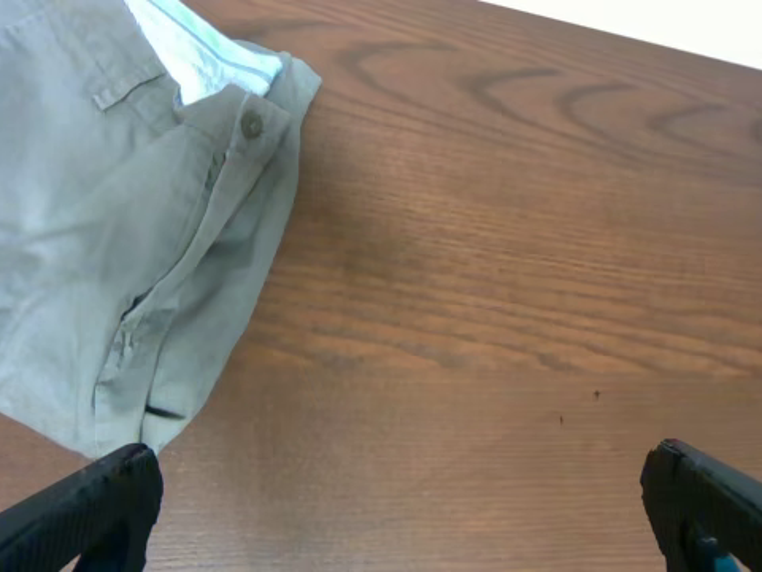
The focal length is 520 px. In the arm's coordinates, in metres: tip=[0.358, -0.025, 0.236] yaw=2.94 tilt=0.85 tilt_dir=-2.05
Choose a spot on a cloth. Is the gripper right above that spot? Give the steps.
Cloth: at (94, 183)
Spot straight below the gripper: (279, 471)
Gap right in the picture ~ -0.125 m
Gap up in the picture ~ 0.158 m
Picture right, in the arm's axes = (cos(yaw), sin(yaw)) = (cos(2.94), sin(2.94)) = (-0.980, 0.200)
Picture up, in the arm's axes = (-sin(yaw), cos(yaw)) = (-0.200, -0.980)
Move = gap right * picture right + gap up * picture up = -0.125 * (-0.980, 0.200) + 0.158 * (-0.200, -0.980) = (0.091, -0.180) m
New position = tip + move = (0.358, -0.025) + (0.091, -0.180) = (0.449, -0.205) m
Distance to move = sqrt(0.091**2 + (-0.180)**2) = 0.202 m
Lined up (within 0.02 m)? 0.202 >= 0.02, so no
